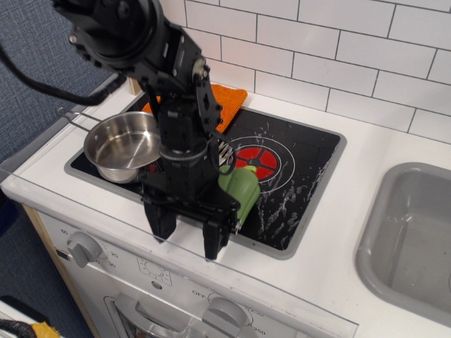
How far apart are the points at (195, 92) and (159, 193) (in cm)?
12.4
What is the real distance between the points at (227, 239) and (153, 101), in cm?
14.3
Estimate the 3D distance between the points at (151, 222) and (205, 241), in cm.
5.9
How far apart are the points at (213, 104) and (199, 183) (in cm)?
6.8
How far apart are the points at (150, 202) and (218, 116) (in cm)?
10.1
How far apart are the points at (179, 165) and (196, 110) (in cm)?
5.2
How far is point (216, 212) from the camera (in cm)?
36.0
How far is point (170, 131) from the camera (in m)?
0.329
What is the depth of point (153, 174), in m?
0.388
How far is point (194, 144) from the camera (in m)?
0.334
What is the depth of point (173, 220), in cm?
41.7
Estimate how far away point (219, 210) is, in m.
0.361
